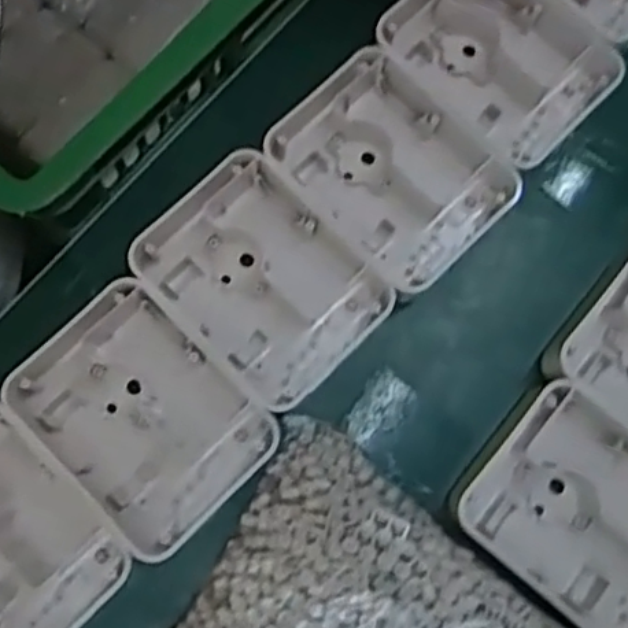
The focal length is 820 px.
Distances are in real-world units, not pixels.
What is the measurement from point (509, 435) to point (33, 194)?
0.943 feet

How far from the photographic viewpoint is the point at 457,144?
502mm

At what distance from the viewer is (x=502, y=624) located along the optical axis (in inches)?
15.56

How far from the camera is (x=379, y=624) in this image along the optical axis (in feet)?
1.27

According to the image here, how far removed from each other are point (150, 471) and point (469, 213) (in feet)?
0.80

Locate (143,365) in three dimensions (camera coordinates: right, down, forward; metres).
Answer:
(-0.099, 0.029, 0.473)

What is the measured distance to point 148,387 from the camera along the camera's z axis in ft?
1.55

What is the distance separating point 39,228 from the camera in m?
0.51

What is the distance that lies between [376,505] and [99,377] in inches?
6.79

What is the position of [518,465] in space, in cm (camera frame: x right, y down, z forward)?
(11.6, 8.5, 47.1)

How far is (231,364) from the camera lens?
1.491 ft

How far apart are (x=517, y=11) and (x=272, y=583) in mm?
370

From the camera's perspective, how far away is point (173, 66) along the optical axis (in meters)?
0.44

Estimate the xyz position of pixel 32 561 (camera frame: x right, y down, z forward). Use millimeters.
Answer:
(-153, 133, 452)

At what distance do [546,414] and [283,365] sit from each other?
15.0 cm

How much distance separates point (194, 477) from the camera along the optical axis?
1.543 ft

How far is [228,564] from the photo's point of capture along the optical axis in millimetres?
427

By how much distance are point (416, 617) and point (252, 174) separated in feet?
0.85
